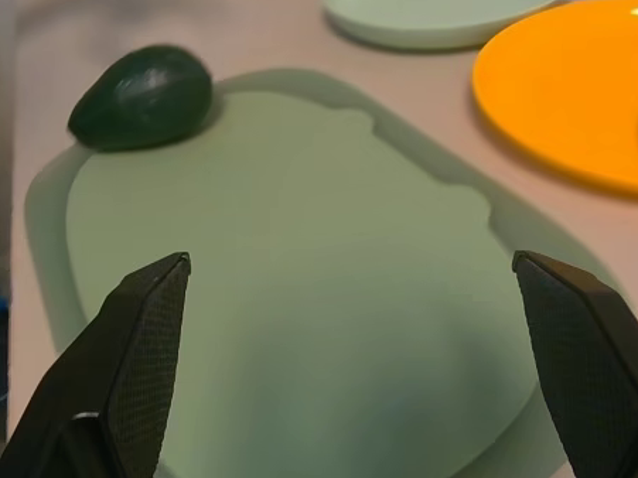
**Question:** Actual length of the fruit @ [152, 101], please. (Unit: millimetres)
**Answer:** 86

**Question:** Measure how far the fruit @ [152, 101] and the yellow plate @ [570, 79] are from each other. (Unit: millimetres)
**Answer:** 243

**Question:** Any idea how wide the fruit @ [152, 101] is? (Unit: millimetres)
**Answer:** 54

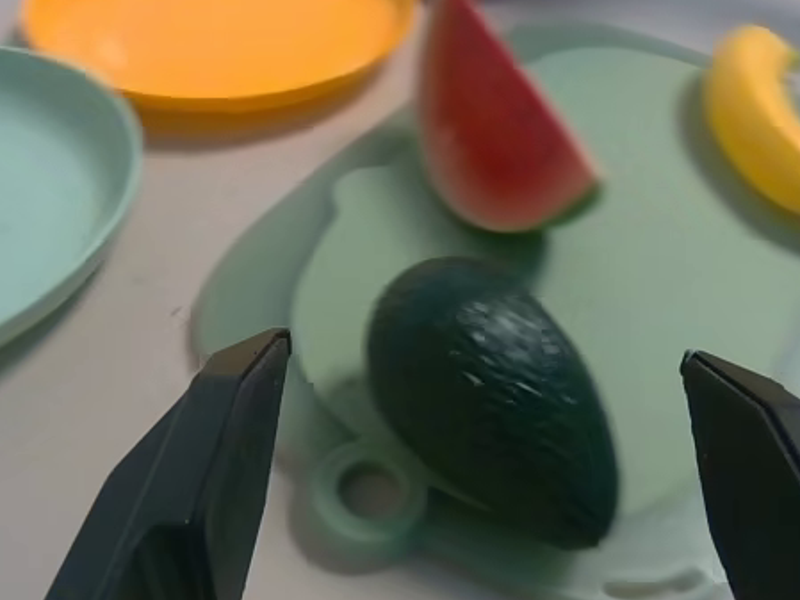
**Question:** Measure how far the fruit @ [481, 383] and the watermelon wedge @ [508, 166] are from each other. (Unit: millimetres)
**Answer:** 102

